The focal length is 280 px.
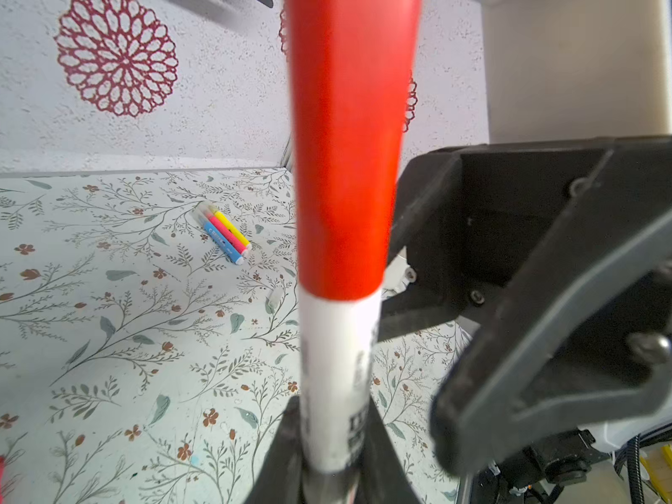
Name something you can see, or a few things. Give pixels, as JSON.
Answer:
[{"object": "small clear cap", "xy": [272, 298]}]

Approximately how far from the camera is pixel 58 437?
0.240 m

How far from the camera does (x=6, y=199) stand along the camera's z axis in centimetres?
36.7

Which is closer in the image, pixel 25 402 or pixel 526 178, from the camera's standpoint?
pixel 526 178

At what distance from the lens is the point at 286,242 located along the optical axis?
59.3 cm

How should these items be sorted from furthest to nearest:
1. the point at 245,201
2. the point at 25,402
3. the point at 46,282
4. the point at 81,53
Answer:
the point at 245,201
the point at 81,53
the point at 46,282
the point at 25,402

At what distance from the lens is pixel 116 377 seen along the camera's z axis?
29.1 centimetres

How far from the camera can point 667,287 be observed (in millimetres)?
70

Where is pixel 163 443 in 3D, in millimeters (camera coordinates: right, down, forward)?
(-166, 172, 271)

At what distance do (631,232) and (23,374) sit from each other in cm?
41.5

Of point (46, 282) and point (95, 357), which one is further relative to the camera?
point (46, 282)

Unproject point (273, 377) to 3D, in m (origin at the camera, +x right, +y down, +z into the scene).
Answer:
(-0.083, 0.153, 0.370)

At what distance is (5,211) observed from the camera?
1.164 feet

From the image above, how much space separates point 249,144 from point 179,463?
26.58 inches

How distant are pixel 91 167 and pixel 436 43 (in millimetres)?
727

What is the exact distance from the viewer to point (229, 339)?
381 millimetres

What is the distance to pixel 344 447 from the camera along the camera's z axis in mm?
61

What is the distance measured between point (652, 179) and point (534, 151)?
32 mm
